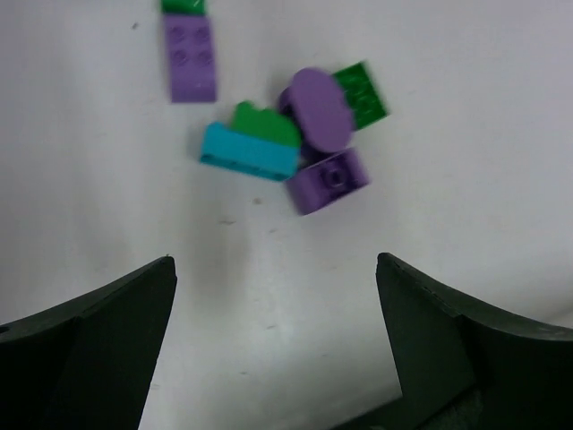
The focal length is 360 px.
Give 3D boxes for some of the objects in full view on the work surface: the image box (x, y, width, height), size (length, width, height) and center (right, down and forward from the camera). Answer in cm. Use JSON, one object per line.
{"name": "teal toy block", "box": [201, 122, 98, 59], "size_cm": [6.2, 2.4, 3.2], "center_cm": [-2.7, -4.0, 24.7]}
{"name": "purple toy block", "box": [164, 14, 53, 88], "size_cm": [5.6, 3.0, 2.2], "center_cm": [-6.7, -10.7, 24.5]}
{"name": "purple toy block", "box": [286, 148, 84, 67], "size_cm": [5.8, 3.1, 2.3], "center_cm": [2.9, -2.5, 26.9]}

